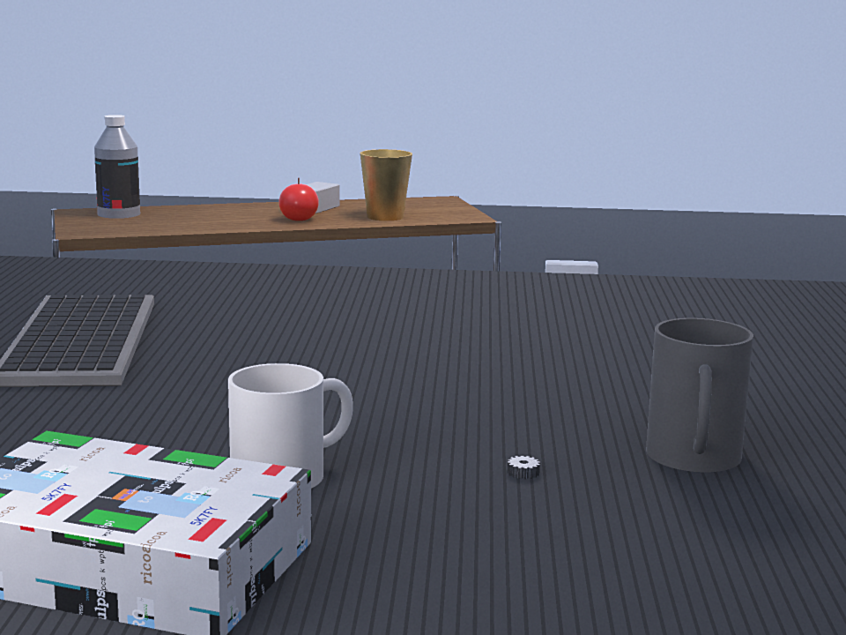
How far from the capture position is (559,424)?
48.28 inches

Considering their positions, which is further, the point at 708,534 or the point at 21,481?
the point at 708,534

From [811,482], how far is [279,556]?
0.471 metres

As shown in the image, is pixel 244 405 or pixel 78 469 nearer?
pixel 78 469

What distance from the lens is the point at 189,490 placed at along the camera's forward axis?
3.012 feet

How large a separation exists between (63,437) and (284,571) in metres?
0.216

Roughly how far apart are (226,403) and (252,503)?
0.374m

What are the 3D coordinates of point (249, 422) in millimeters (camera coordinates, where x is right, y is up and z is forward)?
(-139, -84, 1045)

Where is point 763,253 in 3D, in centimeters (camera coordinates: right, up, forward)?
(124.5, 23.4, 474.4)

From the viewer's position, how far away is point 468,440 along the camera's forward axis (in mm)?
1183

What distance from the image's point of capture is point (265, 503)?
900 millimetres

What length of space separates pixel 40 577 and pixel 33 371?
0.470 meters

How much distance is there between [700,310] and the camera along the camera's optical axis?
1623 millimetres

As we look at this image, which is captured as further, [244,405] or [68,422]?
[68,422]

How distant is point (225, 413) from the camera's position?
123.8 cm

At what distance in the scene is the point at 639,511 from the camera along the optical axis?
3.421ft

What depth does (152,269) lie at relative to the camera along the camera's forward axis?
5.790 ft
